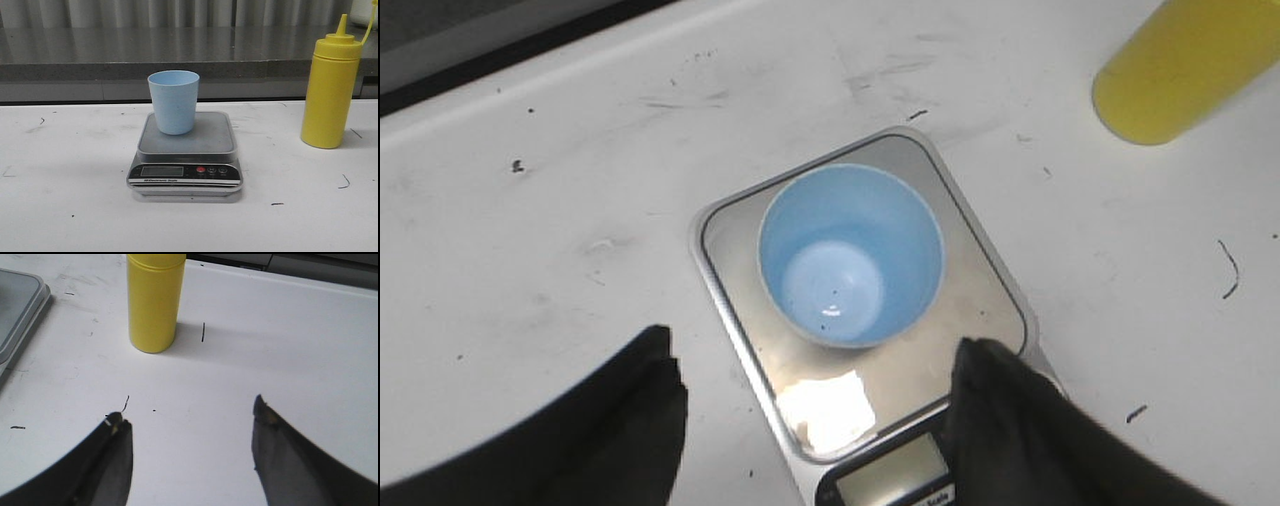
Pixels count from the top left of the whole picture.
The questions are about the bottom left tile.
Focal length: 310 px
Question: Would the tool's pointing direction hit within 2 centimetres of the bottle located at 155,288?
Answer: Nope.

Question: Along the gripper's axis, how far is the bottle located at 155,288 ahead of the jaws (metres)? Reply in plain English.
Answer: Along the gripper's pointing direction, the bottle located at 155,288 lies ahead of the fingertips by 0.223 metres.

